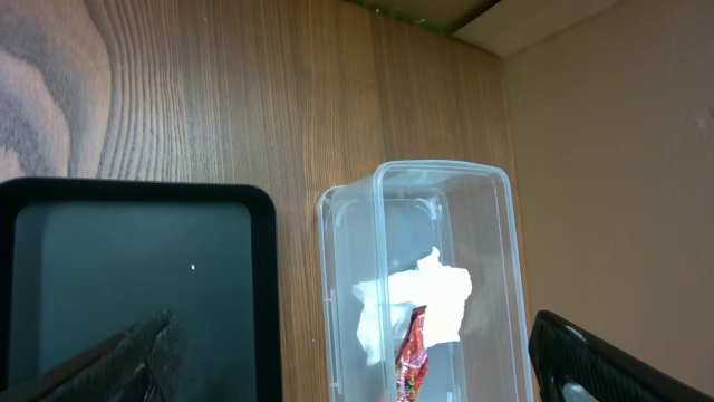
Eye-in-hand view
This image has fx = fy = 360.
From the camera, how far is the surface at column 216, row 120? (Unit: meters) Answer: approximately 0.339 metres
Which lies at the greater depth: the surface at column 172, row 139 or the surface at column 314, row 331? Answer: the surface at column 314, row 331
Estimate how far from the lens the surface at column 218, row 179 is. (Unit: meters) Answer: approximately 0.333 metres
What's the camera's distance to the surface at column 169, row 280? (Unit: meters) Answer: approximately 0.299 metres
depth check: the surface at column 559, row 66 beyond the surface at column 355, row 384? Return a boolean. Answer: true
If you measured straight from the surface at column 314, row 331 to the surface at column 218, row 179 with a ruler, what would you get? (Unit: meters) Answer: approximately 0.177 metres
